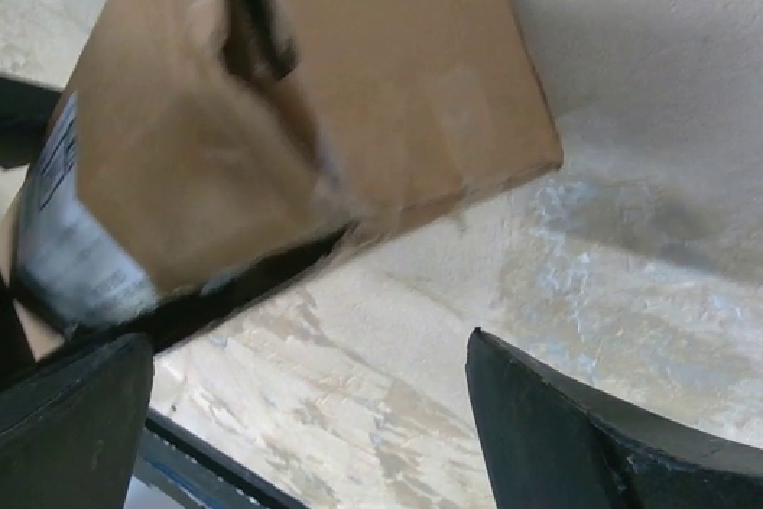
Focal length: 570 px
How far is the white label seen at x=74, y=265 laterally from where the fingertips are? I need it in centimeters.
left 7 cm

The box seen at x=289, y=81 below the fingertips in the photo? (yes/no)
no

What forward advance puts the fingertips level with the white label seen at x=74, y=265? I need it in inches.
1 in

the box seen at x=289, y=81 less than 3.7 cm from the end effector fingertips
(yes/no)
no

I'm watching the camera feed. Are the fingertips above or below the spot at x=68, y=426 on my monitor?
above

